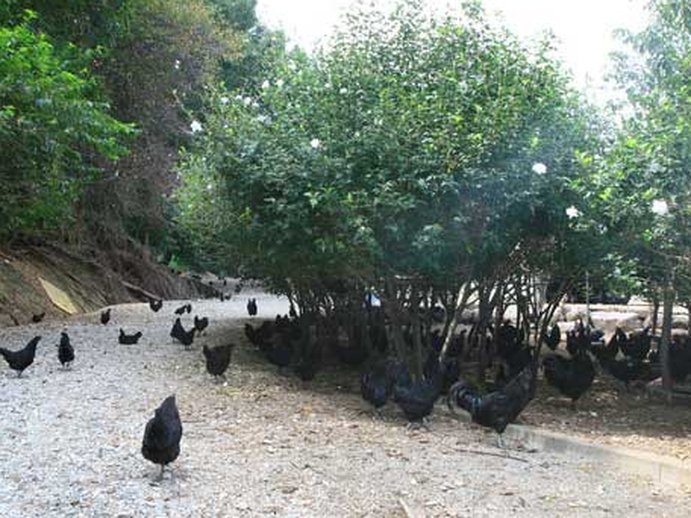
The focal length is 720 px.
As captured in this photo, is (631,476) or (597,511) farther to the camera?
(631,476)

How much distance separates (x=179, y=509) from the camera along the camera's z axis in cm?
494

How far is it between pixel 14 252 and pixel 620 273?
17324mm

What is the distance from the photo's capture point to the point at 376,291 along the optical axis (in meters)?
9.54

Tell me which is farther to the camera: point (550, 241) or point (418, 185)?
point (550, 241)

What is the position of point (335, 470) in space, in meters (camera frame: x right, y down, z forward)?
(-0.08, 1.79, 6.14)

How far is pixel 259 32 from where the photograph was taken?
31197 millimetres

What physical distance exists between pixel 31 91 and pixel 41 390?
370cm

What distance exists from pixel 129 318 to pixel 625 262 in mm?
12372

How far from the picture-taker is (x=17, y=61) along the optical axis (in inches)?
345

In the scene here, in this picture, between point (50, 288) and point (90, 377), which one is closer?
point (90, 377)

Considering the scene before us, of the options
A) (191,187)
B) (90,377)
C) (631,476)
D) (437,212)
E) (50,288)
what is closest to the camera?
(631,476)

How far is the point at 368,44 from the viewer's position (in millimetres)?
9277

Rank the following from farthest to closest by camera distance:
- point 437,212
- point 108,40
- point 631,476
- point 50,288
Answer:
1. point 50,288
2. point 108,40
3. point 437,212
4. point 631,476

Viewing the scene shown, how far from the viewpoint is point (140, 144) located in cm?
2078

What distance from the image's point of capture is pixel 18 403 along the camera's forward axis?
25.1 ft

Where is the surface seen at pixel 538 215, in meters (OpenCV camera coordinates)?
(2.24, -0.50, 8.43)

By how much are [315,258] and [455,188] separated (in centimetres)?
196

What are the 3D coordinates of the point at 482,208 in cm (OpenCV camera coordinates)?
(151, -56, 801)

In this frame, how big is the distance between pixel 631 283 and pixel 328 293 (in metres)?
5.97

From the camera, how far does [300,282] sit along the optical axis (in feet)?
39.1

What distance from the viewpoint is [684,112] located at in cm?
683

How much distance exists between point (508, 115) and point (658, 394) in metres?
4.99
